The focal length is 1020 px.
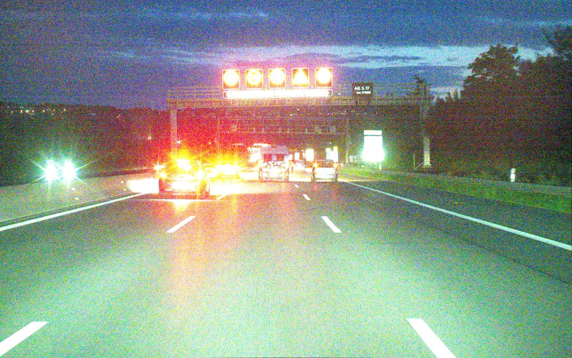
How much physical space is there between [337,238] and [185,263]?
5.40 meters

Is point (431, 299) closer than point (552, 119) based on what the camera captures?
Yes

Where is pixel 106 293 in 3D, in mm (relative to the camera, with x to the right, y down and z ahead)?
(-1982, 1308, 11373)

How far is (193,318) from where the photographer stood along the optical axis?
31.6 feet

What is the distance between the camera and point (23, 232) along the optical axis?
20221 millimetres

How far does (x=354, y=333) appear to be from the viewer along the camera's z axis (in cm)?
893

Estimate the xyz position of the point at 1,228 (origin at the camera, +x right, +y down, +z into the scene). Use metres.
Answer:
(-5.80, 1.09, 20.95)

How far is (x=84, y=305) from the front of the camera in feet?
34.4

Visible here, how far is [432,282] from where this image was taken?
12781 millimetres

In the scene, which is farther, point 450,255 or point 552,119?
point 552,119

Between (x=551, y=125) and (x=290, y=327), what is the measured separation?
4292cm

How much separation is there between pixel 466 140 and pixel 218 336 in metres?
70.9

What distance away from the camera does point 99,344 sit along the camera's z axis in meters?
8.40

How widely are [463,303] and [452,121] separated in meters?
69.9

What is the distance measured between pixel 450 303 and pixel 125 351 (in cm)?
416

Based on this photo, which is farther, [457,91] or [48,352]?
[457,91]

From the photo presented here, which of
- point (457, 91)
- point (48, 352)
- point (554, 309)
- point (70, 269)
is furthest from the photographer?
point (457, 91)

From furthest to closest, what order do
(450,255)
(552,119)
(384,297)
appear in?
1. (552,119)
2. (450,255)
3. (384,297)

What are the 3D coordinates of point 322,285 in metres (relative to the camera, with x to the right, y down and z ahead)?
(0.46, 1.31, 12.19)

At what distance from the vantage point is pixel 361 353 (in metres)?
7.97

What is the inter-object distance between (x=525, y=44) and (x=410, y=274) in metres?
62.7

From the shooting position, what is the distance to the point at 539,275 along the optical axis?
13581 millimetres

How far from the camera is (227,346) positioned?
8.33m
